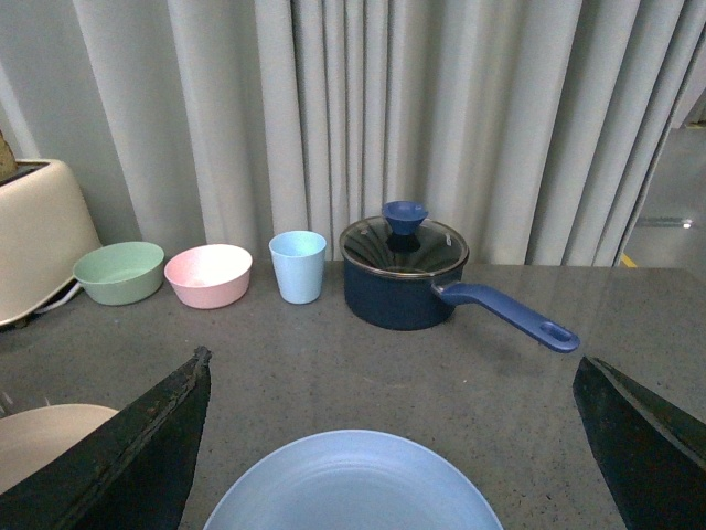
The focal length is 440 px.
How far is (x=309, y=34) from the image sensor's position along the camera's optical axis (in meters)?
0.534

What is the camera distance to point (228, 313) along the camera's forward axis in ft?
1.951

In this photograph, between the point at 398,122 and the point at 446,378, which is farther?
the point at 398,122

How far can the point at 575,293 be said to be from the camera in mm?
657

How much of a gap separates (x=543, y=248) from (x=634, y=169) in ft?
0.569

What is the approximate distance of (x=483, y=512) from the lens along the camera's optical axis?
336 mm

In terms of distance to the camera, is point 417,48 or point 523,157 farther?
point 523,157

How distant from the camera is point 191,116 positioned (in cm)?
57.4

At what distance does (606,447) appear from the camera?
0.089 meters

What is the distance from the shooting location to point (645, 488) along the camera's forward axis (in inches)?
3.11

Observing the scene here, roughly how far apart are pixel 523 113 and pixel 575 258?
0.892 feet

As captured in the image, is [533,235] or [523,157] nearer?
[523,157]

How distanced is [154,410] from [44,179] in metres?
0.637

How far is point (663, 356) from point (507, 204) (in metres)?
0.291

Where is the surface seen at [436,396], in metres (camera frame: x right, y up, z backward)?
(0.088, -0.135, -0.467)

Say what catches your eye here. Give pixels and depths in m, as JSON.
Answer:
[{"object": "blue plate", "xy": [353, 480], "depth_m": 0.371}]

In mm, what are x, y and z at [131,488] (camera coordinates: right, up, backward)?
(-36, -35, -70)

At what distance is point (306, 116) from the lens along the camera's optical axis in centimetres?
59.7
